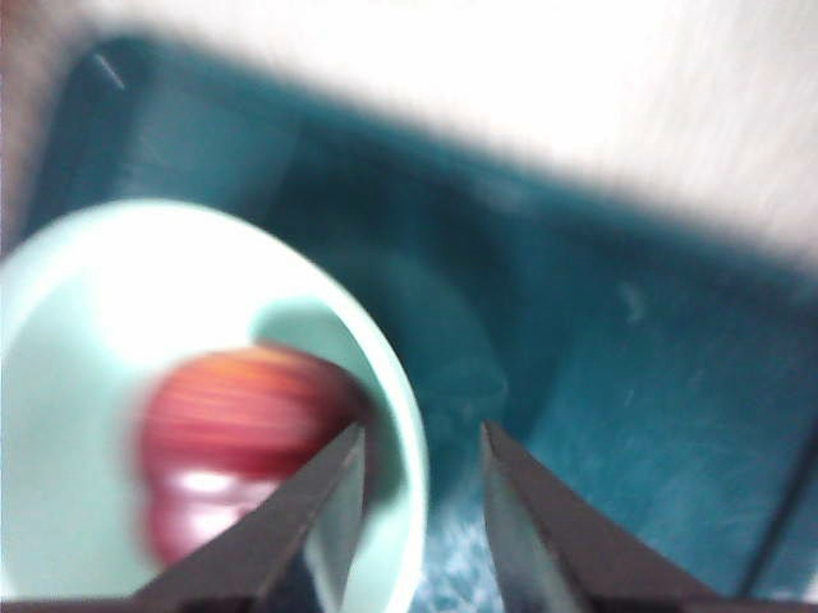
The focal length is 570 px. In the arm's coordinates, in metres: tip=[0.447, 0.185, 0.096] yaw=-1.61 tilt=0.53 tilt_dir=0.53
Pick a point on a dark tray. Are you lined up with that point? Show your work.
Dark tray: pixel (637, 348)
Spot straight below the gripper: (476, 413)
Gap right in the picture ≈ 0.047 m
Gap up in the picture ≈ 0.021 m
Picture right, in the arm's axes = (cos(yaw), sin(yaw)) = (cos(-1.61), sin(-1.61)) = (-0.039, -0.999)
Picture up, in the arm's axes = (-sin(yaw), cos(yaw)) = (0.999, -0.039)
Move = gap right × picture right + gap up × picture up = 0.047 × (-0.039, -0.999) + 0.021 × (0.999, -0.039) = (0.019, -0.048) m
New position = tip + move = (0.447, 0.185) + (0.019, -0.048) = (0.466, 0.137) m
Distance to move = √(0.019² + (-0.048)²) = 0.052 m
Lined up (within 0.02 m)? 0.052 ≥ 0.02, so no
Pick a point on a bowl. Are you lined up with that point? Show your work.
Bowl: pixel (129, 287)
Spot straight below the gripper: (476, 413)
Gap right in the picture ≈ -0.090 m
Gap up in the picture ≈ 0.037 m
Picture right, in the arm's axes = (cos(yaw), sin(yaw)) = (cos(-1.61), sin(-1.61)) = (-0.039, -0.999)
Picture up, in the arm's axes = (-sin(yaw), cos(yaw)) = (0.999, -0.039)
Move = gap right × picture right + gap up × picture up = -0.090 × (-0.039, -0.999) + 0.037 × (0.999, -0.039) = (0.040, 0.088) m
New position = tip + move = (0.447, 0.185) + (0.040, 0.088) = (0.487, 0.273) m
Distance to move = √(0.040² + 0.088²) = 0.097 m
Lined up (within 0.02 m)? 0.097 ≥ 0.02, so no
